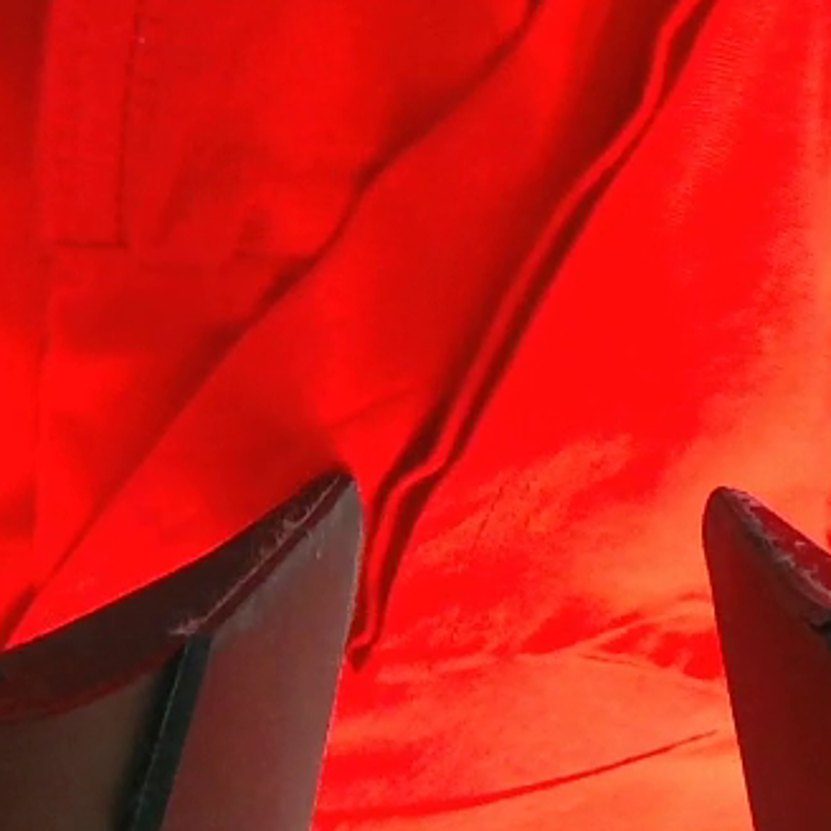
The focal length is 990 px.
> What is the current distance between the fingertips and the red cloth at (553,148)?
about 5.3 centimeters
